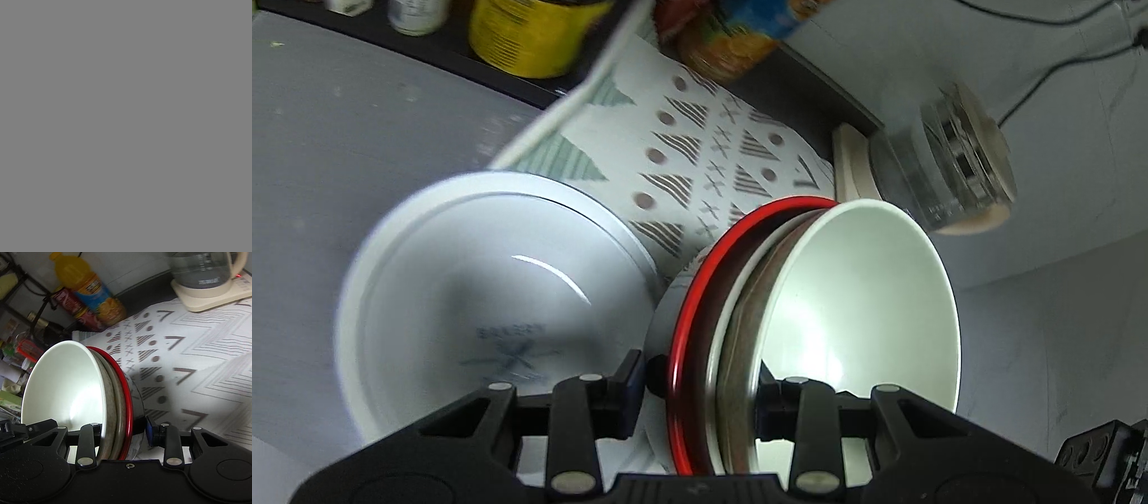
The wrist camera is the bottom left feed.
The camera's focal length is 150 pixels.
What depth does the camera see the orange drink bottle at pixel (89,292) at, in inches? Estimated at 12.6 inches.
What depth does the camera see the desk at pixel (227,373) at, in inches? Estimated at 8.3 inches.
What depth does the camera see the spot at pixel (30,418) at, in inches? Estimated at 6.5 inches.
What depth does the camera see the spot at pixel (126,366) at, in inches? Estimated at 13.2 inches.
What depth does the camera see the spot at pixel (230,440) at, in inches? Estimated at 6.7 inches.
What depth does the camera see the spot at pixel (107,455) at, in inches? Estimated at 3.7 inches.
